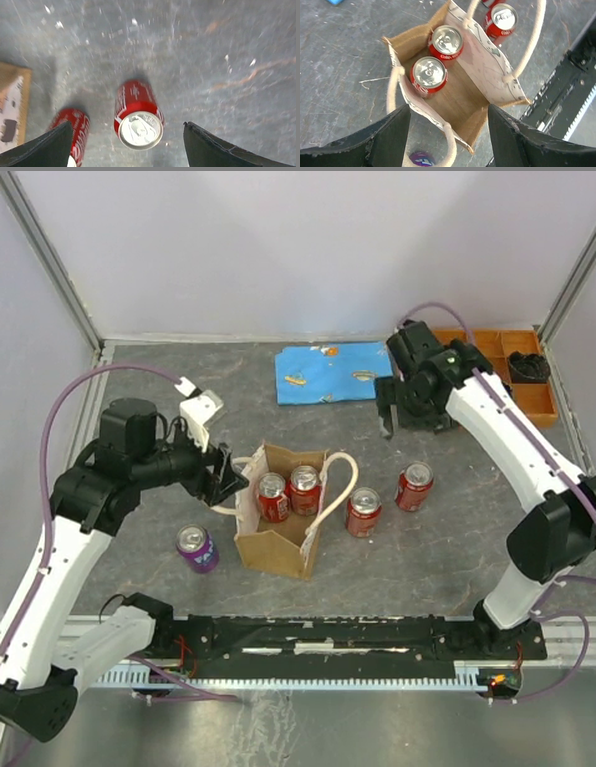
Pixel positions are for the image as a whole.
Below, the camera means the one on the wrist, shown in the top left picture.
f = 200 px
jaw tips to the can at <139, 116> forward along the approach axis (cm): 6
